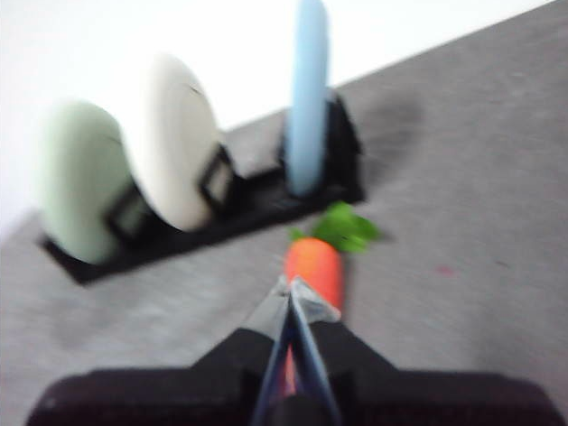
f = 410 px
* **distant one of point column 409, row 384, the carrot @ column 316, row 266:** carrot @ column 316, row 266
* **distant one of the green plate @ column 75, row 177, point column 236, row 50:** point column 236, row 50
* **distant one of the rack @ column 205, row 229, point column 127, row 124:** rack @ column 205, row 229
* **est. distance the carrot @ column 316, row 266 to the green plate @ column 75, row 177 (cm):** 28.9
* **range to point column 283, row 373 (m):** 0.109
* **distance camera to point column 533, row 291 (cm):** 25.4
